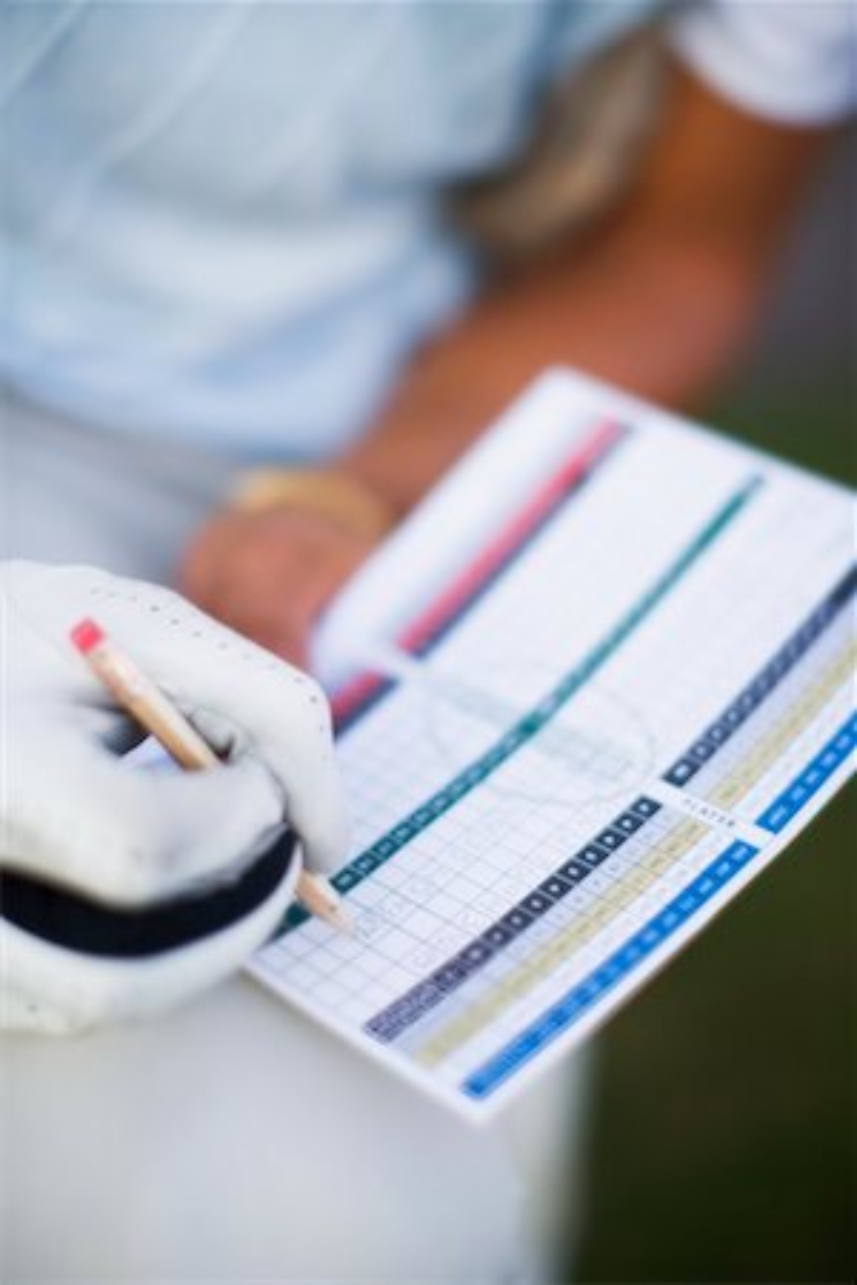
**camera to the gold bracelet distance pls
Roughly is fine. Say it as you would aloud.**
eighty centimetres

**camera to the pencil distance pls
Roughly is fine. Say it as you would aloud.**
sixty centimetres

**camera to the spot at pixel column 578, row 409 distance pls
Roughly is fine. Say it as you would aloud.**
seventy-six centimetres

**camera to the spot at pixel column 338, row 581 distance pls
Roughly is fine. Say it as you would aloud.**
seventy-five centimetres

